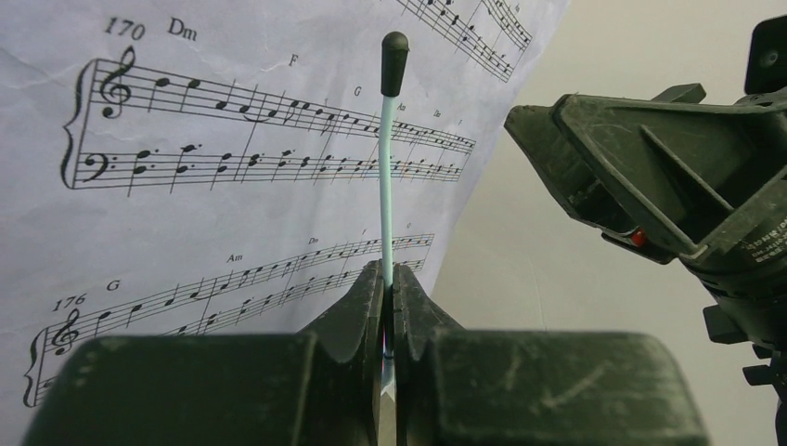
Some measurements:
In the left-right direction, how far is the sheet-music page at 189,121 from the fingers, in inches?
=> left 1.3
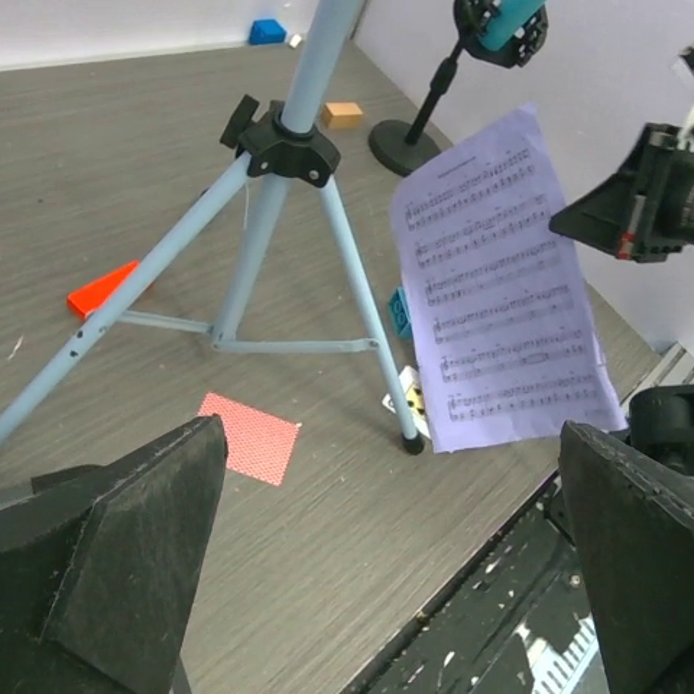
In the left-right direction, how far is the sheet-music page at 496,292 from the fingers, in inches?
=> right 3.7
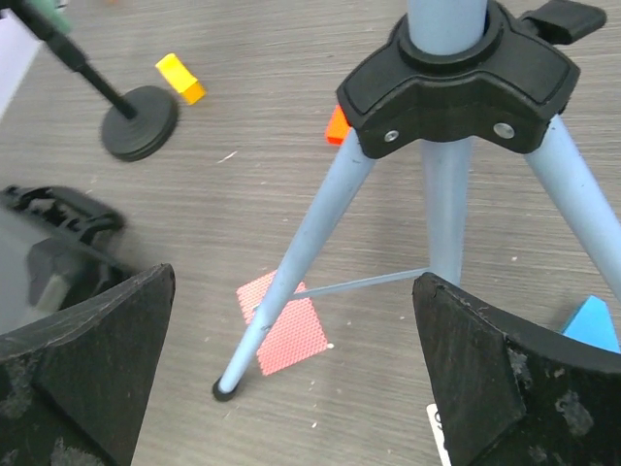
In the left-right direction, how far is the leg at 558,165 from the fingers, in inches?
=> right 3.2
